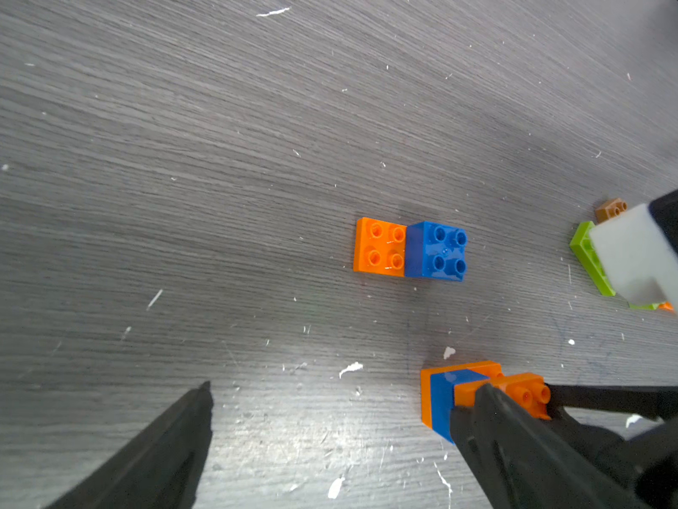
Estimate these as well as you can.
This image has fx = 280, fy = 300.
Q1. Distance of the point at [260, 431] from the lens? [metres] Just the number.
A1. 0.153

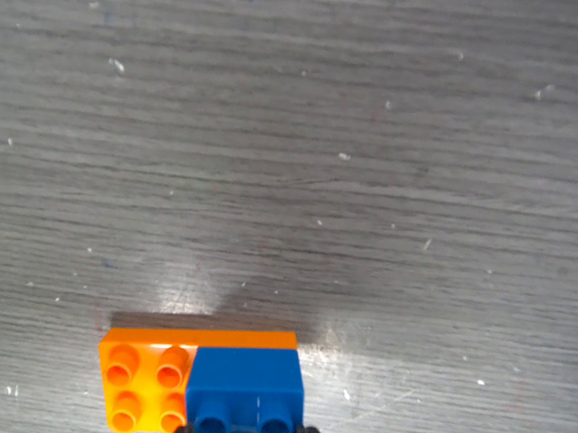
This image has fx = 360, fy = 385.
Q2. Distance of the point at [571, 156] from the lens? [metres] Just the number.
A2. 0.106

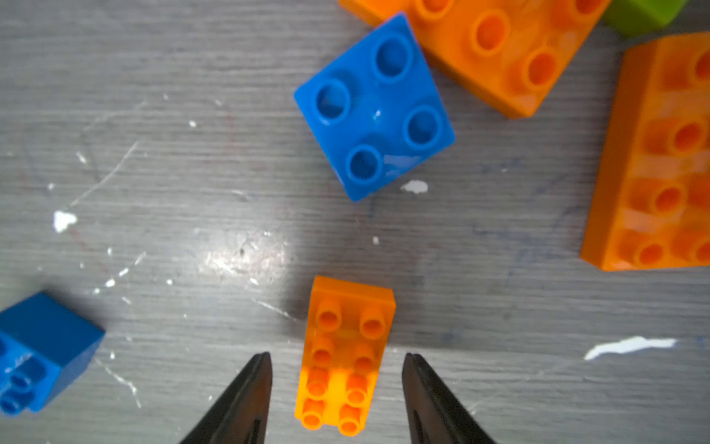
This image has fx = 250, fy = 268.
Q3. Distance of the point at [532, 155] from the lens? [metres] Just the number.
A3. 0.080

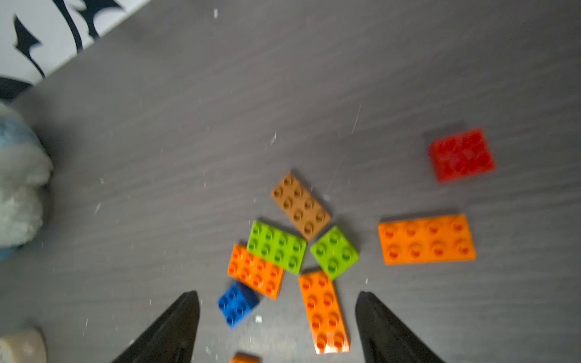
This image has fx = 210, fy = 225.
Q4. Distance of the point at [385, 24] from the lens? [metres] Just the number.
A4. 0.223

